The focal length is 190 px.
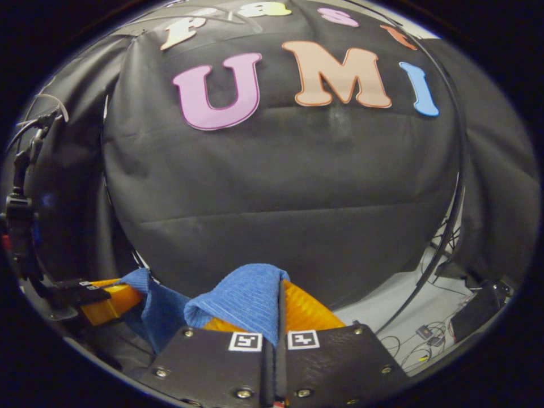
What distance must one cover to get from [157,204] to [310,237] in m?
0.546

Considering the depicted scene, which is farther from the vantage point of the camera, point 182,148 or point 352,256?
point 352,256

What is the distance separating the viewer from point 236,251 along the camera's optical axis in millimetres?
618

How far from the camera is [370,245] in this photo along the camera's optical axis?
630 mm

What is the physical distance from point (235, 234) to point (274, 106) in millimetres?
487

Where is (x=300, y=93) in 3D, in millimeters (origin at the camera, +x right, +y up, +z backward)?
(86, 381, -449)

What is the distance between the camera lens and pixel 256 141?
0.508m

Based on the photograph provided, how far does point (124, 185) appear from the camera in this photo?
476mm

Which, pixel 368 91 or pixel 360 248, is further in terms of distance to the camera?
pixel 360 248

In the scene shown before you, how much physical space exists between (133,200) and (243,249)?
1.465ft

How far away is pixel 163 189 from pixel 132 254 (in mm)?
385

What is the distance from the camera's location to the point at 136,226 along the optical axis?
533mm

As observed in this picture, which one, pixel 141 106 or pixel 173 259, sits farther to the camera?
pixel 173 259

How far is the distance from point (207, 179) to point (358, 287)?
0.889 meters

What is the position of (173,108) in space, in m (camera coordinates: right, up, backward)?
(-0.339, 0.378, -0.478)

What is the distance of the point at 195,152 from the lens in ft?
1.705

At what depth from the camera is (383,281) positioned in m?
0.800

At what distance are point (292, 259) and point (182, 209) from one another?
1.452 ft

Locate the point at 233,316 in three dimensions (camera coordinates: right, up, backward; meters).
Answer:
(-0.021, -0.071, -0.081)

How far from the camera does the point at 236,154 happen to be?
52.1cm

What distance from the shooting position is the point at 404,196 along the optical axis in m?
0.553
